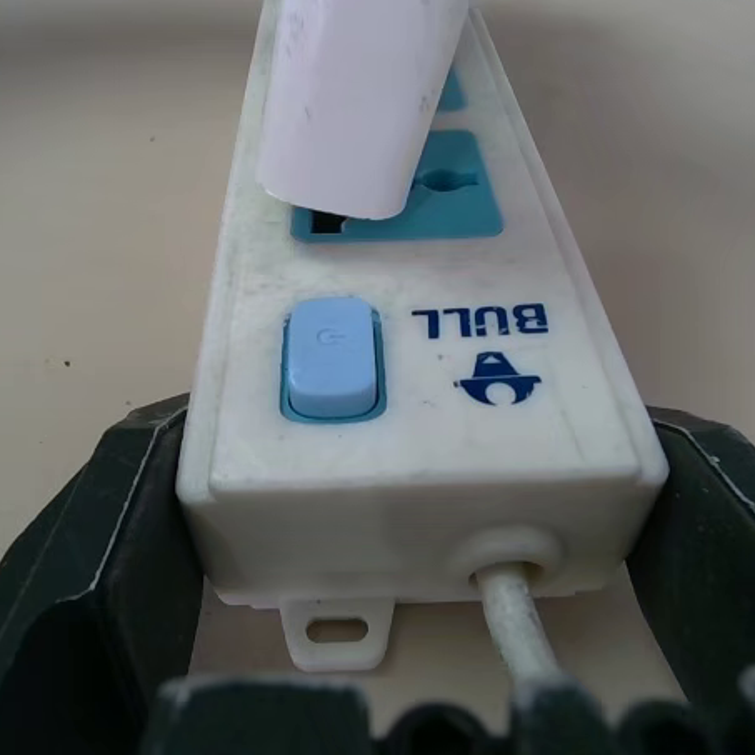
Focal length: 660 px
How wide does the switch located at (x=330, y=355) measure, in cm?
1.1 centimeters

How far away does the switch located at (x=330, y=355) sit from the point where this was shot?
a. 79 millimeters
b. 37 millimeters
a

